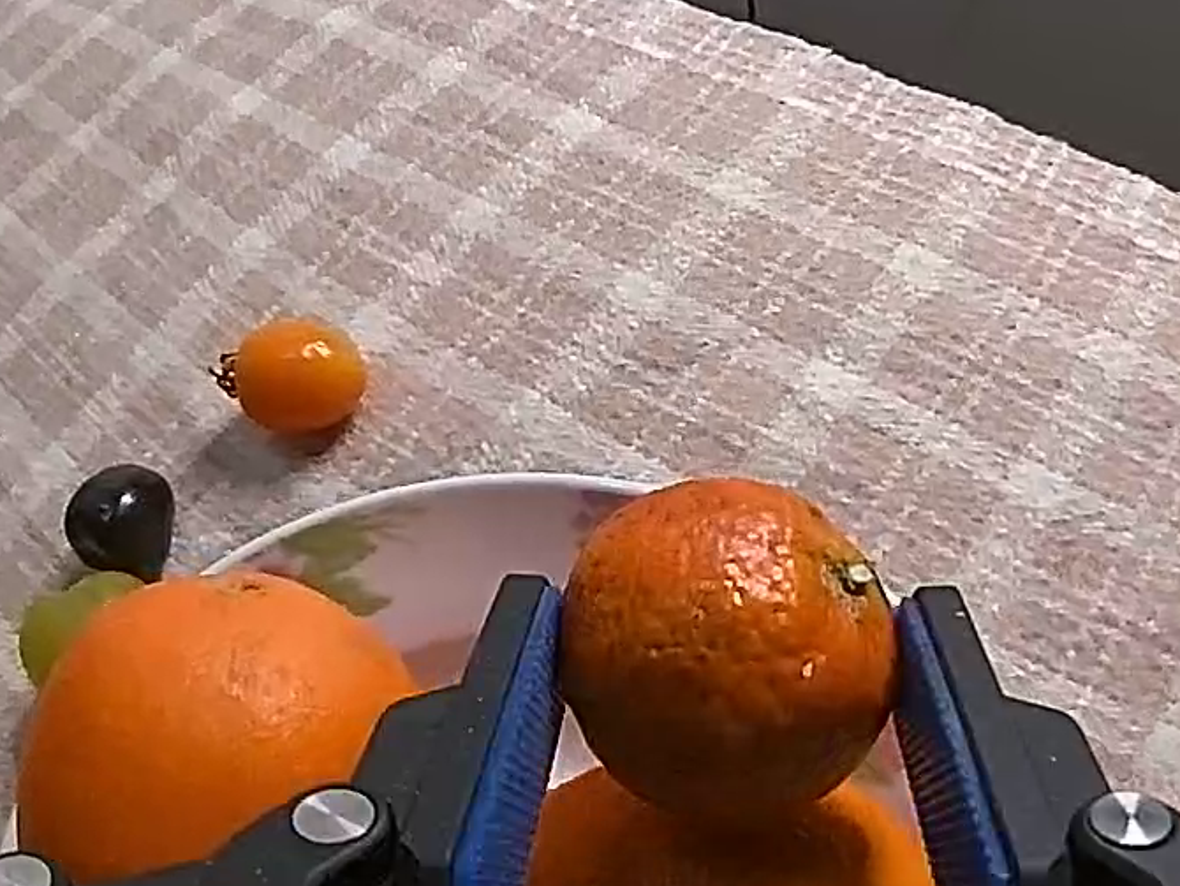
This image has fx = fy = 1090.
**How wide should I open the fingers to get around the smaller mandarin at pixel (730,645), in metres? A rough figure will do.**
0.03m

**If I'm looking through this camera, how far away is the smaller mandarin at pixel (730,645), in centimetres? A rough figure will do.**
10cm

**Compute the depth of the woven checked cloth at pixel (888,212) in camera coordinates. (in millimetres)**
257mm

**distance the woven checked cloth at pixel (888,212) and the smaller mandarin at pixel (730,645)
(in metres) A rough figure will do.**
0.17m

